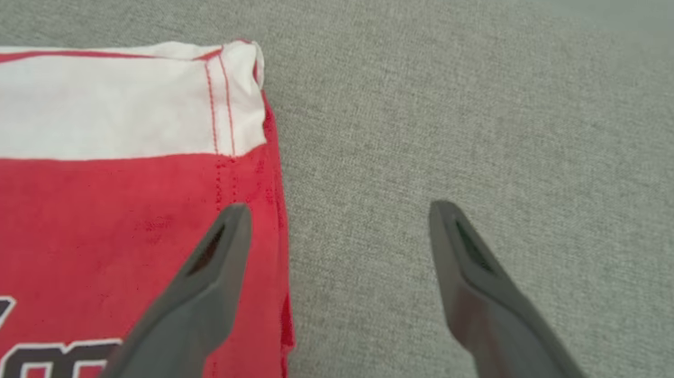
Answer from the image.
Q: Give the depth of pixel 147,222 relative to the camera.
A: 13.0 cm
Q: Say how far pixel 186,184 is from pixel 147,222.
A: 1.6 cm
Q: What's the range from the camera to pixel 669,56?
A: 23.7 cm
Q: what is distance of pixel 186,184 to the camera
A: 13.6 cm
Q: I'm checking: pixel 323,309 further than 9.7 cm from the camera? Yes or no?
A: Yes
Q: In terms of distance to the camera, which is greater: pixel 123,41 or pixel 642,41?
A: Pixel 642,41
